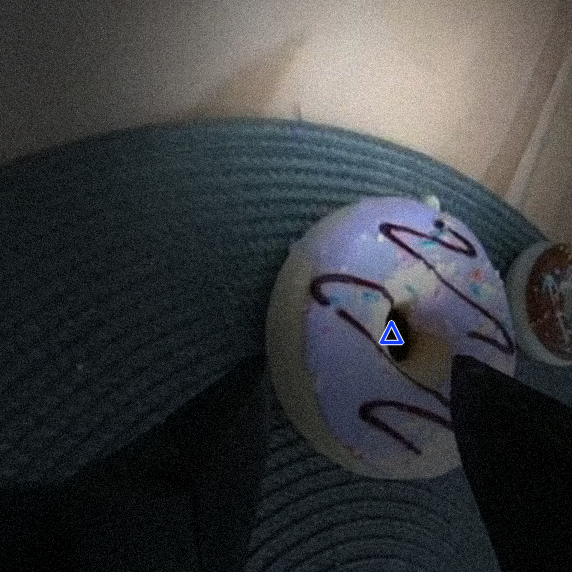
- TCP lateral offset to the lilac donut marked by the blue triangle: 10 millimeters right
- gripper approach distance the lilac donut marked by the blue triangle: 39 millimeters
